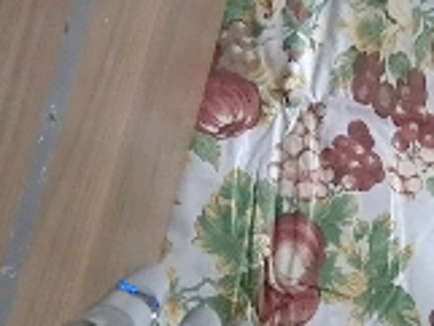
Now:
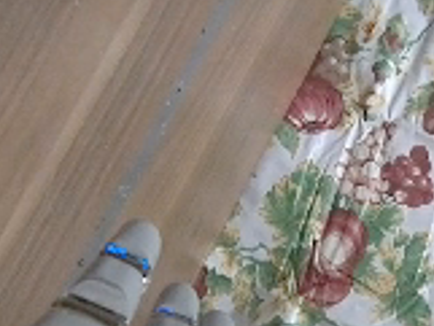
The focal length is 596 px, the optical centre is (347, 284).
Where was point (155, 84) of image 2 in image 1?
[13, 116]
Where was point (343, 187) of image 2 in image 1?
[283, 188]
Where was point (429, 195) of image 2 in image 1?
[380, 172]
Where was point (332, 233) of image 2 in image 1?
[283, 243]
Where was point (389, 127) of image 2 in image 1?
[317, 109]
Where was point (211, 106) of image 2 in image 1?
[104, 130]
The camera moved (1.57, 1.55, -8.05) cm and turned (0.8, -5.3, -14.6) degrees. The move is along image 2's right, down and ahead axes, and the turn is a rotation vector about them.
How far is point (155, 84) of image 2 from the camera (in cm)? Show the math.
Same point in image 1: (13, 116)
Lens distortion: small, but non-square pixels can throw off triangulation
Depth ~ 31.2 cm
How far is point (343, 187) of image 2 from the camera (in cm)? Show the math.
Same point in image 1: (283, 188)
Lens distortion: small, but non-square pixels can throw off triangulation
Depth ~ 61.2 cm
